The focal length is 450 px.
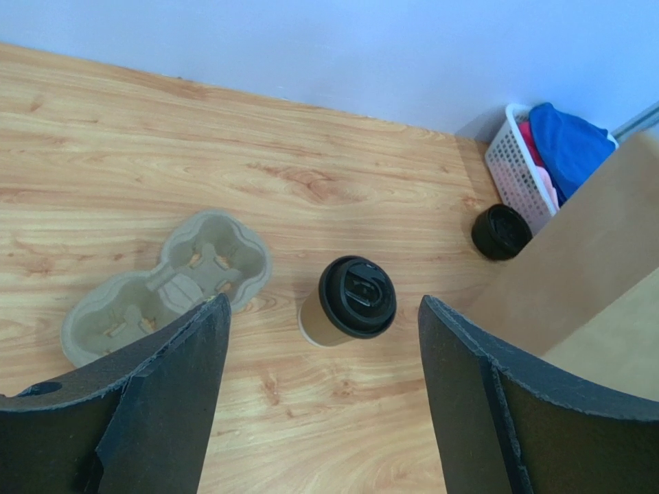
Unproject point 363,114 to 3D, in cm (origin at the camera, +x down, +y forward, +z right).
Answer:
(-22.2, 74.7, 5.6)

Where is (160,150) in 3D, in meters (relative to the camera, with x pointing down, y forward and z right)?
(-0.116, 0.535, -0.203)

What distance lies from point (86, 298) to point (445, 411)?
0.36 metres

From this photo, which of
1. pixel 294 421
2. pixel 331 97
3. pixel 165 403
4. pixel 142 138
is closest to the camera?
pixel 165 403

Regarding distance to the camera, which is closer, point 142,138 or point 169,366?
point 169,366

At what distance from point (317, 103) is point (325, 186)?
0.15 meters

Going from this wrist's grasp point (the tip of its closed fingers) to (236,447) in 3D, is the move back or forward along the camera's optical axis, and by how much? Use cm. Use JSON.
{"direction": "forward", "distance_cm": 27.9}

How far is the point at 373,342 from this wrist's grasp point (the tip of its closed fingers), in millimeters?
423

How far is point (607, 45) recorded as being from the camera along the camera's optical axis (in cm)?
71.5

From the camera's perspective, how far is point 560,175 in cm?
72.0

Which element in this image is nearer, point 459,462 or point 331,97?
point 459,462

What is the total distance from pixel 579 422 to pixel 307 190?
57.4 cm

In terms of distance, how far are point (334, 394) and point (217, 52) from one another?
1.480 ft

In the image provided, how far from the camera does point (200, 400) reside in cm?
11.4

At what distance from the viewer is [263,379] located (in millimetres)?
470

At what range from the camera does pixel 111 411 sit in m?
0.07

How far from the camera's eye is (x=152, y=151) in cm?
53.0

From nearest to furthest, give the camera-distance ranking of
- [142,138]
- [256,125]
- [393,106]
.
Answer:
[142,138] < [256,125] < [393,106]

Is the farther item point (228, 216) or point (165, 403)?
point (228, 216)

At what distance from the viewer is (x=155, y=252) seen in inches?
18.78

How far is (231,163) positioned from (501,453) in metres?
0.54

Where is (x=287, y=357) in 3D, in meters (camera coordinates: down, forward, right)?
(0.123, 0.495, -0.046)

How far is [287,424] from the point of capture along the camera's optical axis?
461mm

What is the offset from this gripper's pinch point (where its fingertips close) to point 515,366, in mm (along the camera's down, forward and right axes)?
(3, -62, 38)

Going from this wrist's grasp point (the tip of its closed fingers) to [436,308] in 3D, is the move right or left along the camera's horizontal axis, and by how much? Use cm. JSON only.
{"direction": "right", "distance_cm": 3.3}

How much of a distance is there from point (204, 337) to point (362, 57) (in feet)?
1.96

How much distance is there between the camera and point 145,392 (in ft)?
0.26
